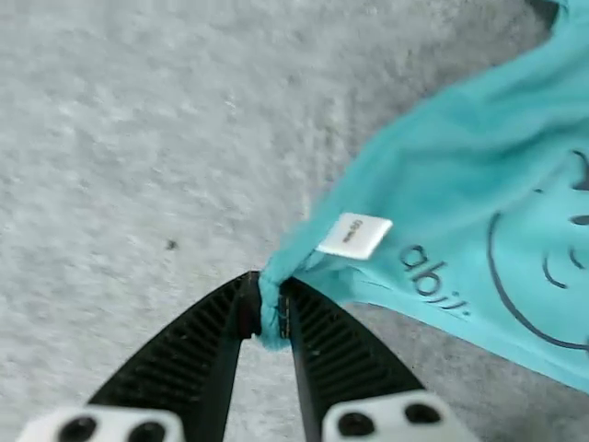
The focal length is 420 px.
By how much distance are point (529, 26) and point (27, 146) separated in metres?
0.25

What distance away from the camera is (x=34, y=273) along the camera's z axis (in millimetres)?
241

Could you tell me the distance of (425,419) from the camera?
0.247ft

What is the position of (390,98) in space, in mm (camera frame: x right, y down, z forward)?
(50, -54, 195)

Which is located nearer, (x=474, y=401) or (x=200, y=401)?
(x=200, y=401)

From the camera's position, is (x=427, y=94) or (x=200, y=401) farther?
(x=427, y=94)

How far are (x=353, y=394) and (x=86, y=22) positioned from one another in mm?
208

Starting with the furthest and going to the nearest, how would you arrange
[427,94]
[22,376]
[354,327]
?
[22,376], [427,94], [354,327]

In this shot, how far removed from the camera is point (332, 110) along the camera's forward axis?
20.0 cm

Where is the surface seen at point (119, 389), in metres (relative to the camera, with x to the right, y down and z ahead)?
(-0.033, 0.034, 0.084)

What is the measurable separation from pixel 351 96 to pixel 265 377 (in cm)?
16.0

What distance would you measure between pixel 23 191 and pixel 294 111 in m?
0.15

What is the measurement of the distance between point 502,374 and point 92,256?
23.0 centimetres

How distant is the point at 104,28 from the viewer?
20.4cm

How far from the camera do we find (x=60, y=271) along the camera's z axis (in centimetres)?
23.9

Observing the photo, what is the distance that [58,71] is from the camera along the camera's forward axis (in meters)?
0.21

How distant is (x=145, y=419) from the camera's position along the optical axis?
7.3 cm

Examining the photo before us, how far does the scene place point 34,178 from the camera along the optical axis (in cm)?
22.7

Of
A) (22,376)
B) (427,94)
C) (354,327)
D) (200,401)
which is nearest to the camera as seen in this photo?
(200,401)

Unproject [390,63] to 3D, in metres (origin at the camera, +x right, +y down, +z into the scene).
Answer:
(0.049, -0.069, 0.192)

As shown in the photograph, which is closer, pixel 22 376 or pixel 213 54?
pixel 213 54

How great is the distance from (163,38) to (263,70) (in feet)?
0.17

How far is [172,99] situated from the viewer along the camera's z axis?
0.21 meters
